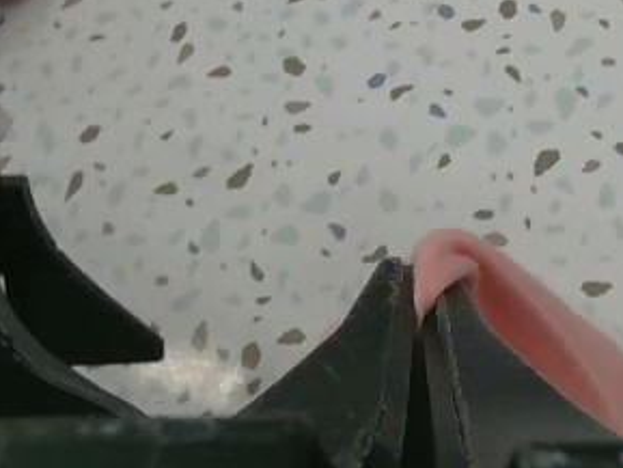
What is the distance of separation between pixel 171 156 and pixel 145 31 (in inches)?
5.11

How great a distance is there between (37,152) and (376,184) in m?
0.29

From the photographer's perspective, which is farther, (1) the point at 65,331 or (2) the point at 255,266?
(2) the point at 255,266

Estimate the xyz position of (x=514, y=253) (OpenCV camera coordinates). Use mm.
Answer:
(140, 13, 575)

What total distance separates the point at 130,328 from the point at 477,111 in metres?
0.30

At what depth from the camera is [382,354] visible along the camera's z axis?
0.10 meters

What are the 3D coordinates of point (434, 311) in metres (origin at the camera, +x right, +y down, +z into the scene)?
(0.017, 0.010, 0.114)

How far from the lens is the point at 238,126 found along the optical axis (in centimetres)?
67.6

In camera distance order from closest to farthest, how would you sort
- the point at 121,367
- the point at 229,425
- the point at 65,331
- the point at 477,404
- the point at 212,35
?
the point at 229,425 < the point at 477,404 < the point at 65,331 < the point at 121,367 < the point at 212,35

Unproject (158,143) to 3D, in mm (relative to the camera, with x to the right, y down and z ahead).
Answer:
(-119, -73, 689)

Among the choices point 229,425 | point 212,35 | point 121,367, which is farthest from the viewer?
point 212,35

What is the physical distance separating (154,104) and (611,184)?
0.37 metres

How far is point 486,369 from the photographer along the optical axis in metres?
0.09

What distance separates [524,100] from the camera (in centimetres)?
61.6

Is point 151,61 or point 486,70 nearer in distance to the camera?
point 486,70

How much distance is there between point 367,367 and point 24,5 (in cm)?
77.2

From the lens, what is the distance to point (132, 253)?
25.87 inches

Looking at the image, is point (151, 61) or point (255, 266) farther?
point (151, 61)

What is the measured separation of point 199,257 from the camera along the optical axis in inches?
25.20

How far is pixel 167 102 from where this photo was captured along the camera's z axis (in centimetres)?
70.3

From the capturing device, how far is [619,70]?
1.983 feet

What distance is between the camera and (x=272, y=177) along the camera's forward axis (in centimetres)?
65.0
